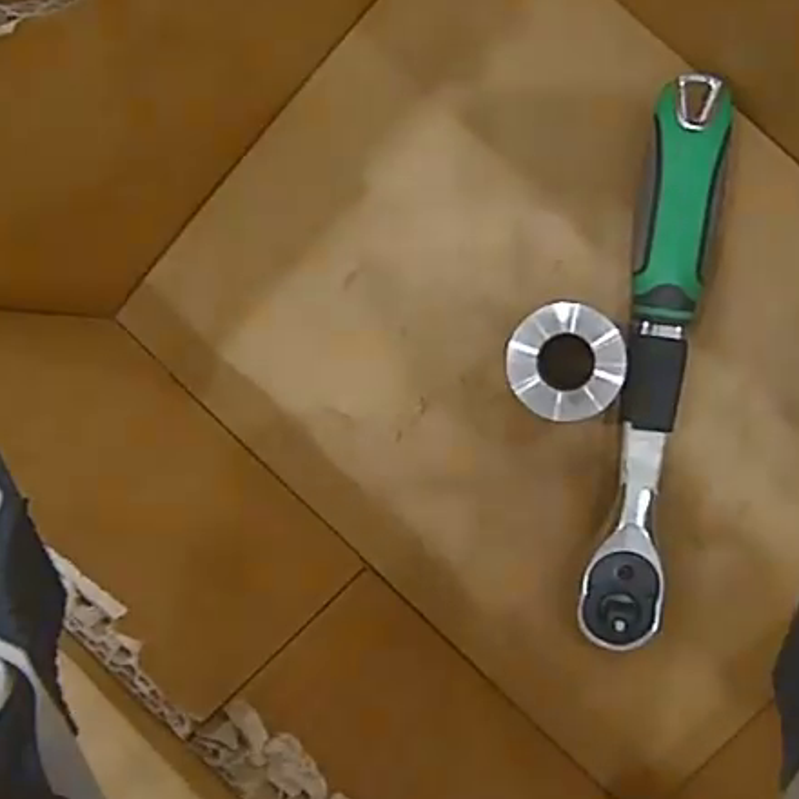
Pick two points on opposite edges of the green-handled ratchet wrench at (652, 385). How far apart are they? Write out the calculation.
Physical size ≈ 20.6 cm
Opposite edges: (614, 650), (698, 74)
Size in the image = sqrt((698 - 614)^2 + (650 - 74)^2) = 582 px
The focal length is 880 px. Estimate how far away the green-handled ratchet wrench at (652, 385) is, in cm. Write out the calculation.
Depth = focal length * physical size / size in the image = 880 * 20.6 / 582 = 31.1 cm
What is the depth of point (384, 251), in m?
0.334
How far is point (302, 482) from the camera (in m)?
0.343
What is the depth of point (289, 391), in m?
0.342
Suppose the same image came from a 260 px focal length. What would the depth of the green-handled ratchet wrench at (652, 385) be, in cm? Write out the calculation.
Depth = focal length * physical size / size in the image = 260 * 20.6 / 582 = 9.2 cm
